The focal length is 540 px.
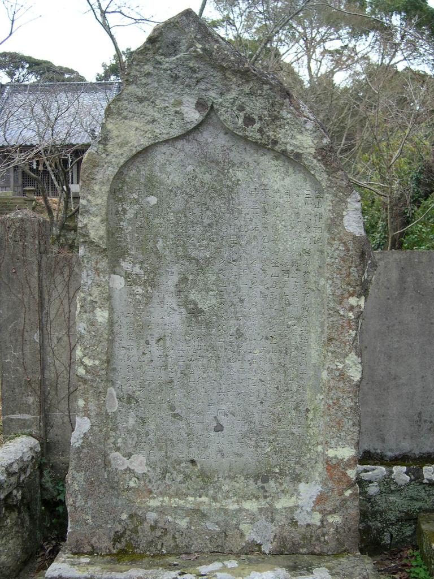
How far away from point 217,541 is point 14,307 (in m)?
1.94

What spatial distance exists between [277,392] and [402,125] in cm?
646

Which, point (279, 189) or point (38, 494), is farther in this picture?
point (38, 494)

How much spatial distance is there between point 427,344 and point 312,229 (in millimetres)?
1510

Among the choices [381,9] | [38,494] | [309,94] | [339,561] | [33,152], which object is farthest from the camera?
[381,9]

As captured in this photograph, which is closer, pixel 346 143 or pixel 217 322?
pixel 217 322

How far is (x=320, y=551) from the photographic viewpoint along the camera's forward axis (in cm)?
255

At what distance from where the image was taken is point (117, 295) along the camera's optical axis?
2588 millimetres

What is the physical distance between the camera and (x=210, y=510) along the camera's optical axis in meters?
2.60

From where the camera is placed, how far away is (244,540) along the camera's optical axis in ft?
8.41

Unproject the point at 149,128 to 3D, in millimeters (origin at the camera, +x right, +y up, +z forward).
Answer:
(-314, 747, 2508)

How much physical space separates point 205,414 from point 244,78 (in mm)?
1586

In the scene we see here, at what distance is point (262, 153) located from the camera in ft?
8.34

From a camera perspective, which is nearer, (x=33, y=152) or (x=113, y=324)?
(x=113, y=324)

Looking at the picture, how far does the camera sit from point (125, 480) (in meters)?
2.62

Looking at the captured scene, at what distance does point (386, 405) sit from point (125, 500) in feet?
6.14

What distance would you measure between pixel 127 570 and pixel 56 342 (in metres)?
1.61

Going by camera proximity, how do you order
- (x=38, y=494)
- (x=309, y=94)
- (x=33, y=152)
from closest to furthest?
(x=38, y=494), (x=33, y=152), (x=309, y=94)

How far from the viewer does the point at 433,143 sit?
732 cm

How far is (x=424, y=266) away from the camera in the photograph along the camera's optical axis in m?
3.51

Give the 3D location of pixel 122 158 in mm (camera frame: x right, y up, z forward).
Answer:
(-439, 613, 2520)

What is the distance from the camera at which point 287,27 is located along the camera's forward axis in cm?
1112

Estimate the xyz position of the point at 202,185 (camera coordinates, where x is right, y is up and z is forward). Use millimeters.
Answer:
(-71, 493, 2568)
